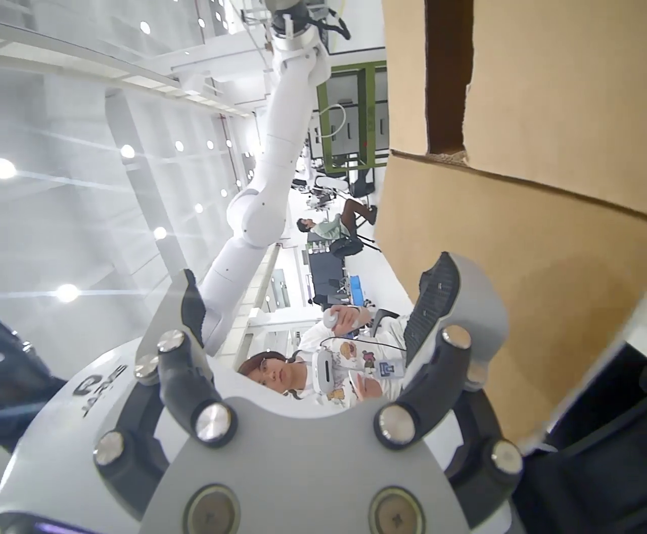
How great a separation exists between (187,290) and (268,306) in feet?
20.951

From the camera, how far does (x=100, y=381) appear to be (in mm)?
287

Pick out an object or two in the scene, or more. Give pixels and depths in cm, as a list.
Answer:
- cardboard (530,243): 10.7 cm

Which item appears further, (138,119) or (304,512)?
(138,119)

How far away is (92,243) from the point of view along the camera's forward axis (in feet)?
11.318

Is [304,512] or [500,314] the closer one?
[304,512]

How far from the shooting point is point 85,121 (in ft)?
11.018

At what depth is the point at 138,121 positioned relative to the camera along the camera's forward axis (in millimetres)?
4128

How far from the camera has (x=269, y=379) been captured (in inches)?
42.67

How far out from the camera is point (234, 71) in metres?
4.932

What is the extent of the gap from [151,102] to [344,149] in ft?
15.254

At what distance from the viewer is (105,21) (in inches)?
127.66

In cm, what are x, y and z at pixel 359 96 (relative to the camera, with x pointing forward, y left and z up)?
(167.8, -31.7, 115.7)

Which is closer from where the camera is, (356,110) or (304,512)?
(304,512)

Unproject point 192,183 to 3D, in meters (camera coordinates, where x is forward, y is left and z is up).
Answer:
(5.325, 2.737, 1.660)

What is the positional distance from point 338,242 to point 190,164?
154.41 inches

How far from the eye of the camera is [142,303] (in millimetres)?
4110

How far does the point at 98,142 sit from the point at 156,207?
52.37 inches
